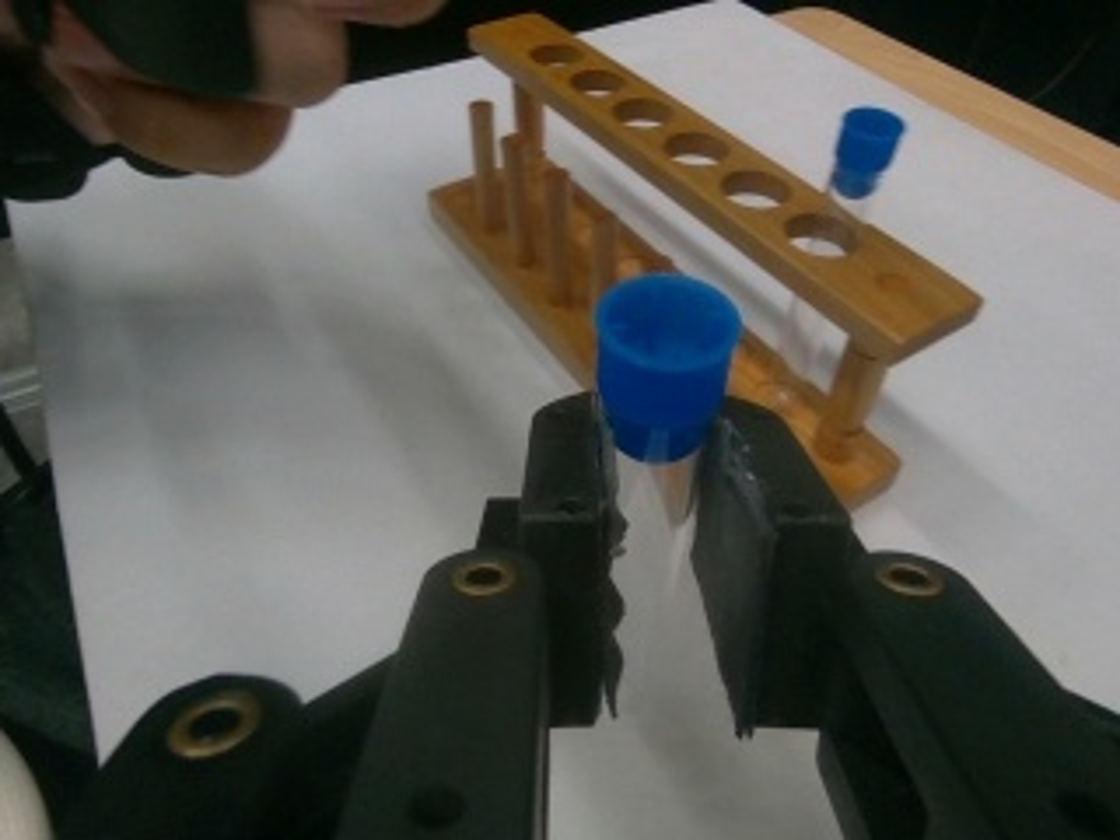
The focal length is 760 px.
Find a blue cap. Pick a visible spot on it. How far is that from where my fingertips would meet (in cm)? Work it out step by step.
Where the fingertips would meet: at (635, 477), depth ~ 11.2 cm
Blue cap: at (666, 320), depth ~ 7.5 cm
Forward = object depth - fingertip depth = 7.5 - 11.2 = -3.7 cm
Right of the fingertips ~ 0.0 cm
Down from the fingertips ~ -1.8 cm
Total distance = sqrt(forward**2 + right**2 + down**2) = sqrt((-3.7)**2 + 0.0**2 + (-1.8)**2) = 4.1 cm
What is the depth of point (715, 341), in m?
0.073
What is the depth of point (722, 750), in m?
0.210
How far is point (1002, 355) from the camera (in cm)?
31.7
